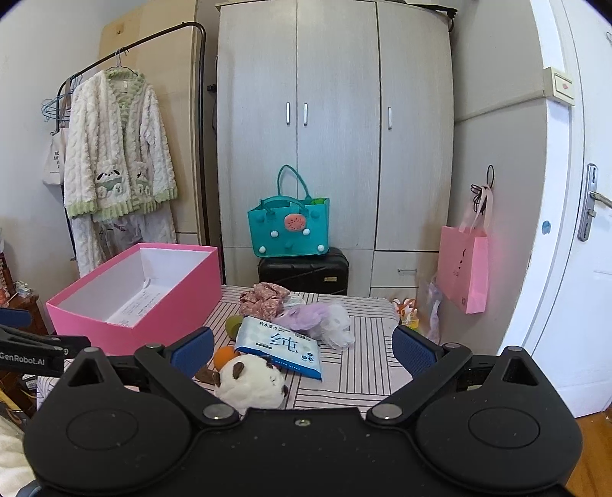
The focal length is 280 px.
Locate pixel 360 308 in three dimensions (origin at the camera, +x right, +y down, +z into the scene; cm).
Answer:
(11.4, 8.4, 55.0)

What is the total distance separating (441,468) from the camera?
35 millimetres

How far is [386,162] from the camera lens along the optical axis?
111.6cm

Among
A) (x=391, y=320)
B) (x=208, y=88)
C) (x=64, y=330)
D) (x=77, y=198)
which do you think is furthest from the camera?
(x=208, y=88)

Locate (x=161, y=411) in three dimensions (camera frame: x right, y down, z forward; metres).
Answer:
(-0.032, 0.033, 0.053)

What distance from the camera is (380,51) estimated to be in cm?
92.5

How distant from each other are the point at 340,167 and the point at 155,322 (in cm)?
100.6

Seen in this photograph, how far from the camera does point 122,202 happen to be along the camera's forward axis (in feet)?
3.163

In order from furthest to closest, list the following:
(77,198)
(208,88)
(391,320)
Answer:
(208,88) → (77,198) → (391,320)

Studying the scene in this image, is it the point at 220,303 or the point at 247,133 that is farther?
the point at 247,133

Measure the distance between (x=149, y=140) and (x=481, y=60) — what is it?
56.19 inches

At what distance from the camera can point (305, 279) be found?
3.565ft

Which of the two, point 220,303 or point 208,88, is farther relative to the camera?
point 208,88

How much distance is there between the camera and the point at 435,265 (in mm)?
1277

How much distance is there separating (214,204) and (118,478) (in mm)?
1456

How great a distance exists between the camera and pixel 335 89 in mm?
1011

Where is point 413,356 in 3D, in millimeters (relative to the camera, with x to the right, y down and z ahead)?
(45, 37, 106)

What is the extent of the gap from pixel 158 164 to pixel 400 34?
4.052 feet

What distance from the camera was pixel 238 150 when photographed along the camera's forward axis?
1.133 meters

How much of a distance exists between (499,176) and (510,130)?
16.7 cm

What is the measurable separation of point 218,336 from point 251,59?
1130 mm

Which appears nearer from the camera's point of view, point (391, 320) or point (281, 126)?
point (391, 320)

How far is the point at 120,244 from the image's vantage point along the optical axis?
146.1 cm
